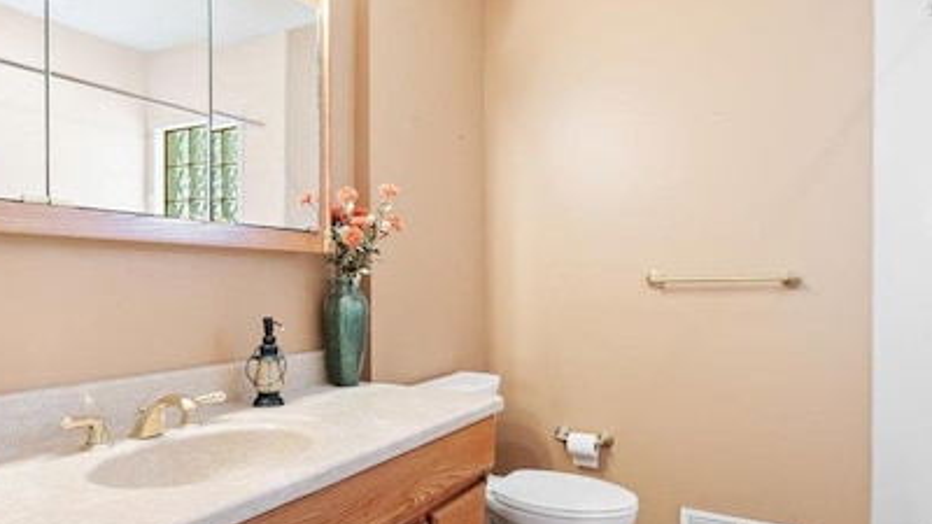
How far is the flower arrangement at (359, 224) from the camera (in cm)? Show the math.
Endpoints: (355, 188), (355, 277)
True size ≈ 26.9 cm
Apparent size = 277 − 188 = 89 px
Focal length ≈ 620 px
Distance from the camera = focal length × true size / apparent size = 620 × 26.9 / 89 = 187.4 cm
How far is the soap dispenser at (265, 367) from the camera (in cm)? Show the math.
Endpoints: (265, 316), (265, 407)
True size ≈ 23.2 cm
Apparent size = 407 − 316 = 91 px
Distance from the camera = focal length × true size / apparent size = 620 × 23.2 / 91 = 158.1 cm
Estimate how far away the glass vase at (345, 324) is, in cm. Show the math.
Endpoints: (345, 273), (345, 387)
True size ≈ 33.8 cm
Apparent size = 387 − 273 = 114 px
Distance from the camera = focal length × true size / apparent size = 620 × 33.8 / 114 = 183.8 cm
